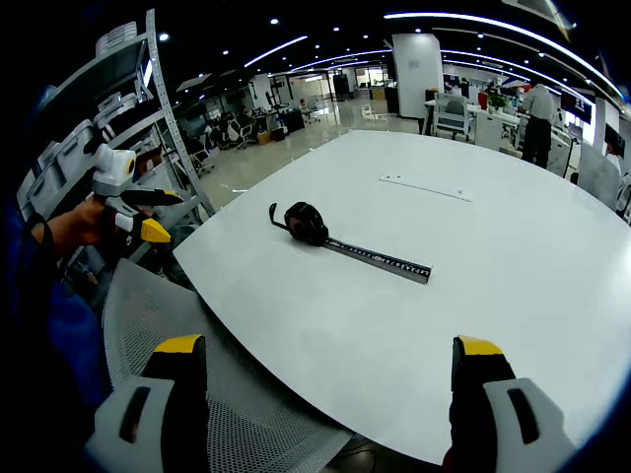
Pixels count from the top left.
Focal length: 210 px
What distance separates the spot at (170, 211) from the camera?
(A) 0.440 m
(B) 0.956 m
(C) 0.093 m
(D) 0.203 m
=> (B)
What distance is the spot at (217, 190) from the camera at?
(A) 5.938 m
(B) 3.037 m
=> (B)
please estimate depth for the spot at (289, 65)
(A) 7.259 m
(B) 4.790 m
(C) 3.161 m
(D) 10.999 m
=> (B)
